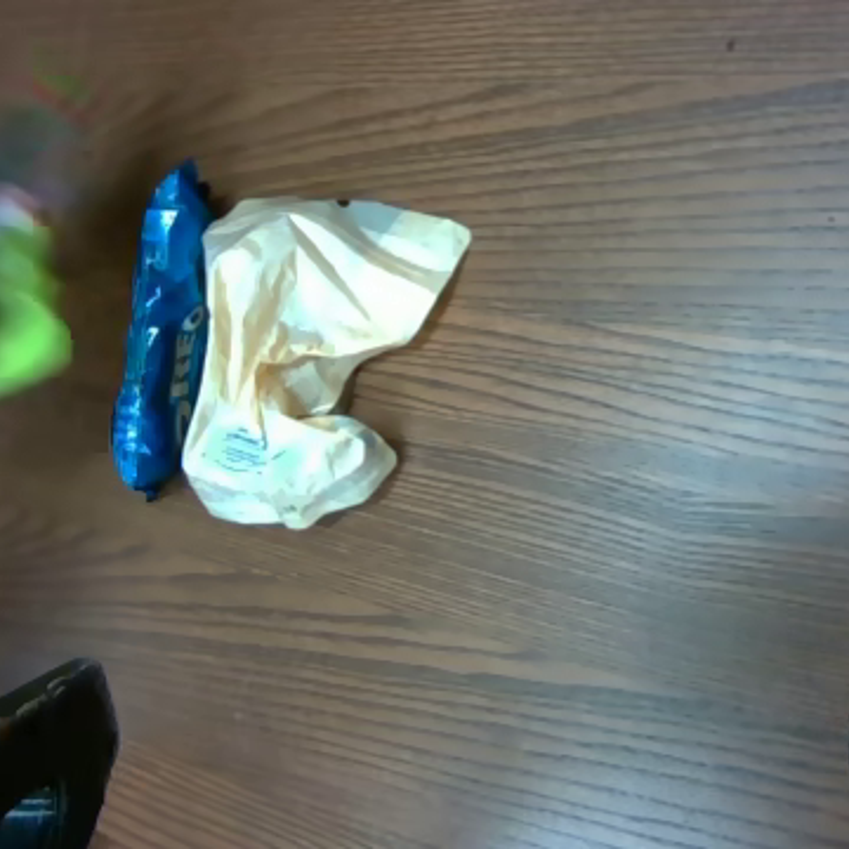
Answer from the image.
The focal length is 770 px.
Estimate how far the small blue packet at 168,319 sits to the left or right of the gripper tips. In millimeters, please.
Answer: Left: 172 mm
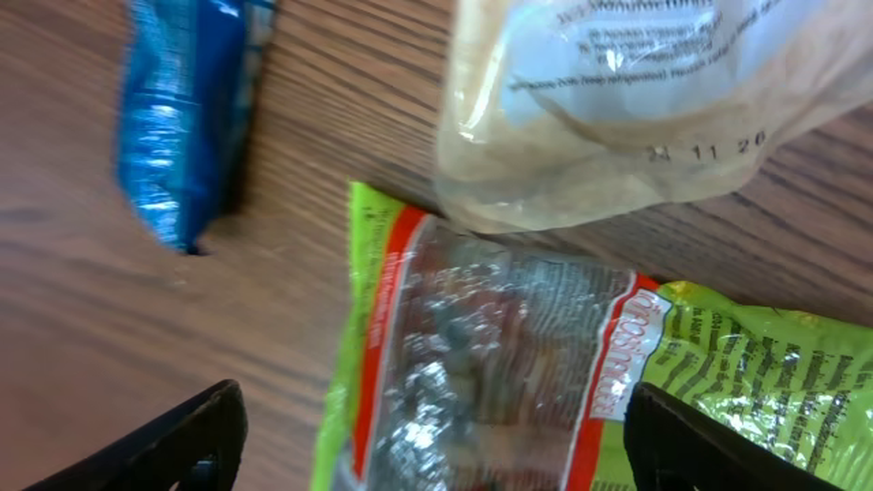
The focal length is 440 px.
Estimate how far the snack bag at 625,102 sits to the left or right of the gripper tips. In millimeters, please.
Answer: Right: 45 mm
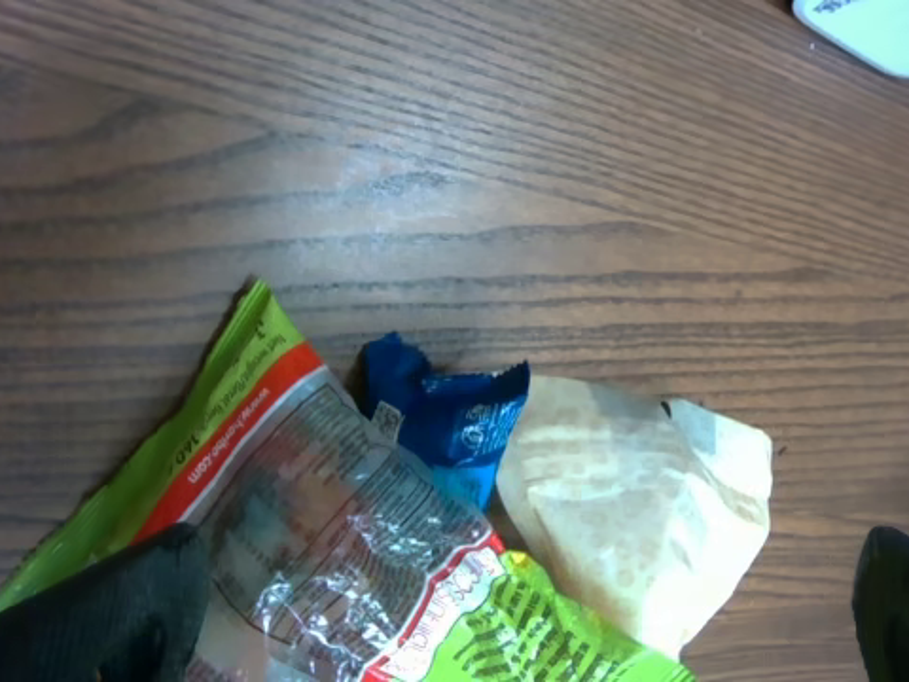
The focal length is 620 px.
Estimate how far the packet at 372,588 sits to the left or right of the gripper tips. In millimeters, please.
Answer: Left: 39 mm
